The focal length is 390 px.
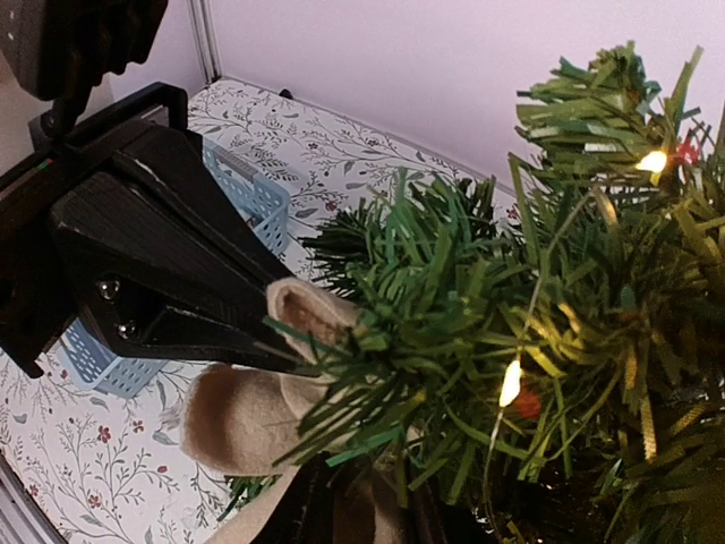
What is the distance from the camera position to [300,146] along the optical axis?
0.57 meters

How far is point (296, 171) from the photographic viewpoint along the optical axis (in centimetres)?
53.8

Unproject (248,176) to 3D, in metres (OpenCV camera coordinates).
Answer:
(-0.134, -0.108, 0.423)

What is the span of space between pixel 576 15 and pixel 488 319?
44.6 cm

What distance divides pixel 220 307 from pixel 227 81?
739 millimetres

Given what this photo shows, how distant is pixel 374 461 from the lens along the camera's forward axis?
0.254 ft

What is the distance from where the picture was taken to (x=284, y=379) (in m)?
0.10

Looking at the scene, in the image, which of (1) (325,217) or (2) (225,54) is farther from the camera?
(2) (225,54)

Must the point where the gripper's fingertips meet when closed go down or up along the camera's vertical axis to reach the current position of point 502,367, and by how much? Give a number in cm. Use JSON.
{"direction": "up", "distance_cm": 3.3}

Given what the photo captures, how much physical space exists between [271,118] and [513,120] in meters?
0.39

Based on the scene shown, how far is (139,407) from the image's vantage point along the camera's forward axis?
13.77 inches

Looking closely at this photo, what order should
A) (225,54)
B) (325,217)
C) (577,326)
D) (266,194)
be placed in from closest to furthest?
(577,326) → (266,194) → (325,217) → (225,54)

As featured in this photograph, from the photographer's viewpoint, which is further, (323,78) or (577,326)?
(323,78)

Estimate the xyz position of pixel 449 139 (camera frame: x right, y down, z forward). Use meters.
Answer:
(0.130, -0.200, 0.564)

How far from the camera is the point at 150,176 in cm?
8.3

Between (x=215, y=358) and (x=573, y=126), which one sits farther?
(x=215, y=358)

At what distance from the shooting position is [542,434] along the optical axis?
0.210 ft

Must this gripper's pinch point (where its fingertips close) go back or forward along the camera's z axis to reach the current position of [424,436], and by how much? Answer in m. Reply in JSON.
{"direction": "back", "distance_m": 0.020}

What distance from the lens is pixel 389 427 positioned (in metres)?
0.07

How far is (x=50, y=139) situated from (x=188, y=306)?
67 millimetres

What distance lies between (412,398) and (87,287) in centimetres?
8.8

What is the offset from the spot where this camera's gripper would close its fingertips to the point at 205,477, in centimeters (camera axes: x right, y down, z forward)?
(-15.8, 15.2, 22.7)

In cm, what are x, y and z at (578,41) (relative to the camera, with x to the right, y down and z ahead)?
(24.9, -26.6, 34.7)

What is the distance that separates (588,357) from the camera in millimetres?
61

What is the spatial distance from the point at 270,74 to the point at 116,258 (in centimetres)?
68.8

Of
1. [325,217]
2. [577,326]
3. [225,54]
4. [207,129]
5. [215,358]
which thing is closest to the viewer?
[577,326]

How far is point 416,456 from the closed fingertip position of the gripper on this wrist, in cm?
2.5
